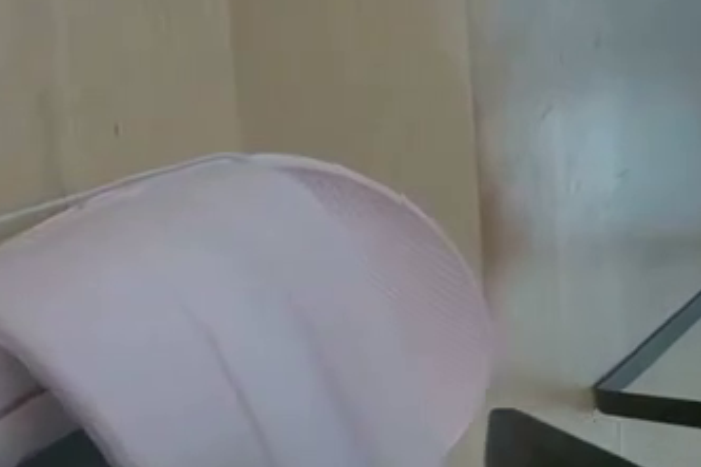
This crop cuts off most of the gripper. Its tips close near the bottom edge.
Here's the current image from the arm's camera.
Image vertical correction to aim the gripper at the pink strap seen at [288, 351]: up
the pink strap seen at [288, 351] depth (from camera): 11 cm
